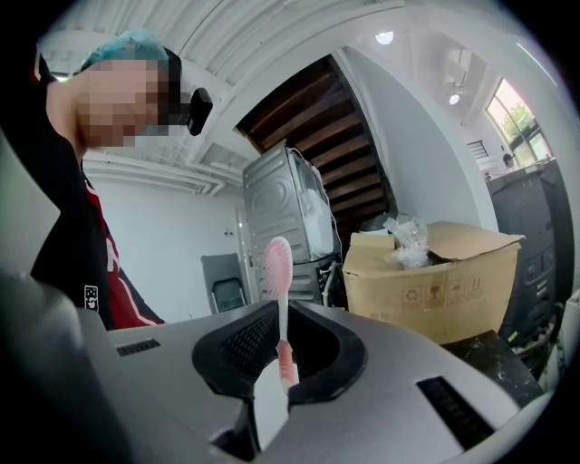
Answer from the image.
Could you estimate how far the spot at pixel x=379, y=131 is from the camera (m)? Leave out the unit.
1.18

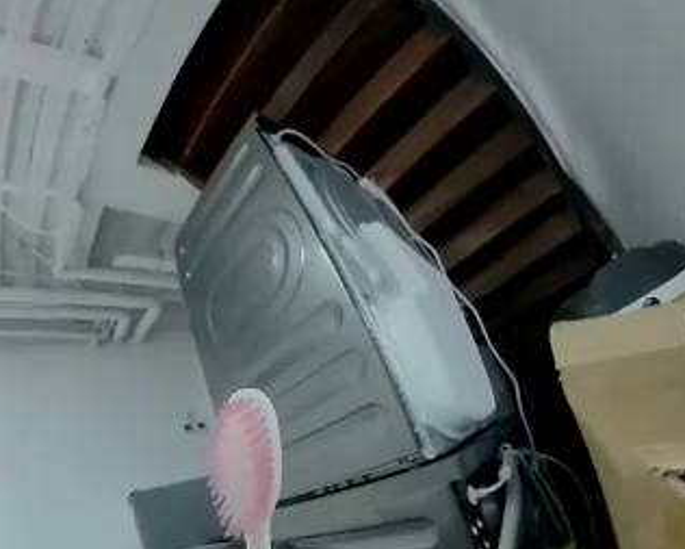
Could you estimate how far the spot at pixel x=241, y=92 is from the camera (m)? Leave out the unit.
1.38

